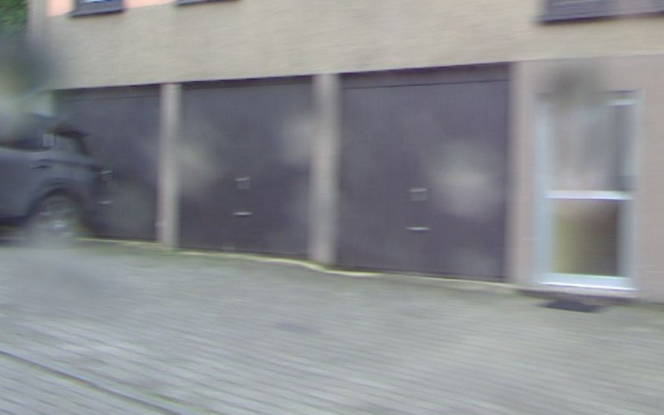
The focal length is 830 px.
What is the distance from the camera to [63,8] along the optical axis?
13514 millimetres

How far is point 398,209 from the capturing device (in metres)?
9.77

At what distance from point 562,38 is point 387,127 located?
2.40 m

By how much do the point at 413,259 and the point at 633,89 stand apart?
3.19 m

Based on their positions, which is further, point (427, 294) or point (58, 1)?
point (58, 1)

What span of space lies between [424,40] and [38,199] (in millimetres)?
5207

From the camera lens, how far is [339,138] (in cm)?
1027

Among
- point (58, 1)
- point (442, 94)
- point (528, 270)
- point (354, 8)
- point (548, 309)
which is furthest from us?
point (58, 1)

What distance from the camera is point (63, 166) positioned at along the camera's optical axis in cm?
1149

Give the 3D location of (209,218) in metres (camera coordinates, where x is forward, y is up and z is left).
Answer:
(11.63, -0.14, 1.57)

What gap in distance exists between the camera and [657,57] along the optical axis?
7.72 m

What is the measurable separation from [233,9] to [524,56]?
436 centimetres

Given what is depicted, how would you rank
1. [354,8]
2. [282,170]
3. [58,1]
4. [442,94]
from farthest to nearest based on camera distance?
[58,1] > [282,170] > [354,8] > [442,94]

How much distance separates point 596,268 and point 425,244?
7.70 ft

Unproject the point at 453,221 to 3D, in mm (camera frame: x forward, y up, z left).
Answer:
(9264, -154, -1371)

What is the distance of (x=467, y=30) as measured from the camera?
29.9 feet

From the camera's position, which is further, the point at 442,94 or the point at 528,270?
the point at 442,94

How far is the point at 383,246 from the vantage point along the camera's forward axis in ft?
32.4

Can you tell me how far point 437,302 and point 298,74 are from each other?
372 cm

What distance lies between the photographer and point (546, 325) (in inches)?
283

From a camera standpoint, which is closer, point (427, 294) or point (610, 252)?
point (427, 294)

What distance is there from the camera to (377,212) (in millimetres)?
9983

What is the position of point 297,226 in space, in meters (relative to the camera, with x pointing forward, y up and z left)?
(10.68, -0.23, 0.40)
